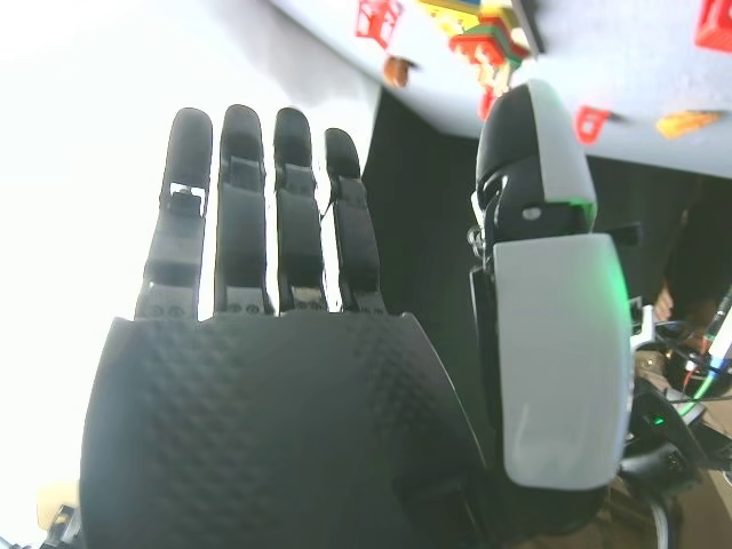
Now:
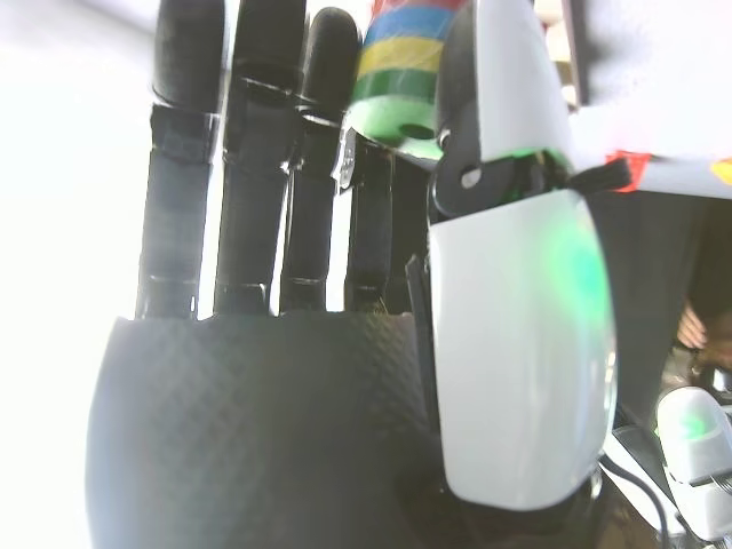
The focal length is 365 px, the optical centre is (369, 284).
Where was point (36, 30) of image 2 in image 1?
out of view
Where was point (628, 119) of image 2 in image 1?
[576, 66]
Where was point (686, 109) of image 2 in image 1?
[612, 55]
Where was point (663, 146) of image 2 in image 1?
[614, 100]
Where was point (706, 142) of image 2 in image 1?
[642, 94]
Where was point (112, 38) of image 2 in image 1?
out of view
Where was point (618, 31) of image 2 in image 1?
out of view
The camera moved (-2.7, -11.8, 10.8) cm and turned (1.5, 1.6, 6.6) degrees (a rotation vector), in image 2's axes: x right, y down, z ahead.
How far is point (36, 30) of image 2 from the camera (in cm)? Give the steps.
Same point in image 1: out of view, so can't triangulate
Estimated depth: about 23.4 cm
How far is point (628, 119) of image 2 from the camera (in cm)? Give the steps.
Same point in image 1: (576, 66)
Lens distortion: too large to triangulate
Estimated depth: about 29.4 cm
